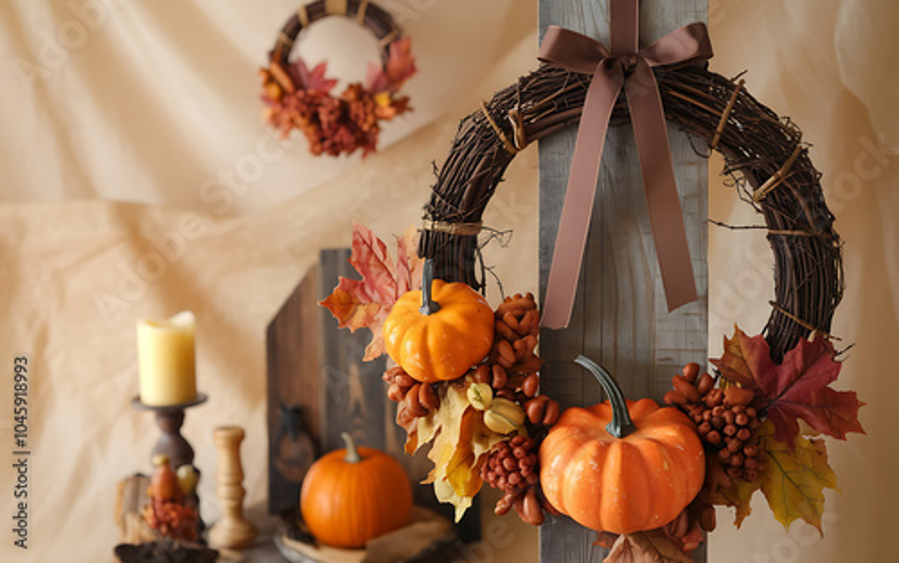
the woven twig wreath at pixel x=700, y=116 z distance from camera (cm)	87.5
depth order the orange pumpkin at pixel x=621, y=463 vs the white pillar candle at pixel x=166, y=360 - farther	white pillar candle
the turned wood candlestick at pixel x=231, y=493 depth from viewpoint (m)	1.353
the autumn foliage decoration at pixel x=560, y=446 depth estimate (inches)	34.2
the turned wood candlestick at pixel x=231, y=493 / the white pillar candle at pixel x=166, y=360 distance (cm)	17.8
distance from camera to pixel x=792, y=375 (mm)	865
